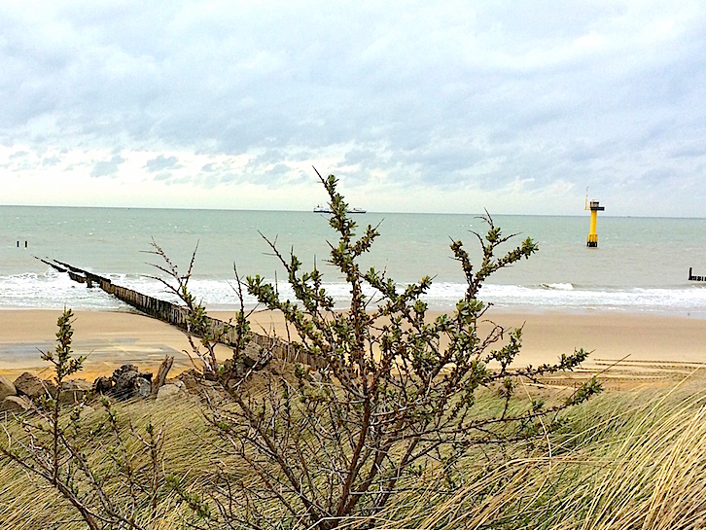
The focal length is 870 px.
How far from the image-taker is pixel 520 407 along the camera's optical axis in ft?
20.3

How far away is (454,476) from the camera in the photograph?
3.43 meters

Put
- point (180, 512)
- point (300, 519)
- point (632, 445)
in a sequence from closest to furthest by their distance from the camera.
point (300, 519)
point (180, 512)
point (632, 445)

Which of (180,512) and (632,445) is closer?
(180,512)

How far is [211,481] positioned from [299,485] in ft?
4.08

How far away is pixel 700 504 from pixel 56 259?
167 ft

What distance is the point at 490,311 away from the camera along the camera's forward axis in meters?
25.7

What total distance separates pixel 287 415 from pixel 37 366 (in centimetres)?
1349

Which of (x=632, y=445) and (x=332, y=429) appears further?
(x=632, y=445)

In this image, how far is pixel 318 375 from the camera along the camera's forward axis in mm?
3485

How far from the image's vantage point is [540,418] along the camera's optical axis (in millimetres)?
5076

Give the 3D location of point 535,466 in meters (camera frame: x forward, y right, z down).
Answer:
(3.52, 0.72, 0.80)

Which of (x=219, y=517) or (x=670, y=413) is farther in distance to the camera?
(x=670, y=413)

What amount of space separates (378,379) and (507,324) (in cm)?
1962

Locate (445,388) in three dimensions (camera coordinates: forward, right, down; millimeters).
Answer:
(2991, 312, 421)

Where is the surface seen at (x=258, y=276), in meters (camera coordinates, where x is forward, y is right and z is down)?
(2.90, -0.32, 0.04)

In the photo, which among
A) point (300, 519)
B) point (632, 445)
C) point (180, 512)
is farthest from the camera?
point (632, 445)

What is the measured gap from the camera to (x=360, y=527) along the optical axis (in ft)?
9.49

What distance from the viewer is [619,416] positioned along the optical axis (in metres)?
5.36

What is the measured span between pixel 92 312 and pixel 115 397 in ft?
56.7

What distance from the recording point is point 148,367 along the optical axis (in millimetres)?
15309

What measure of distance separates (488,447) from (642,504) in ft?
3.39

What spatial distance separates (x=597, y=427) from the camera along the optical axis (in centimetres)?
512
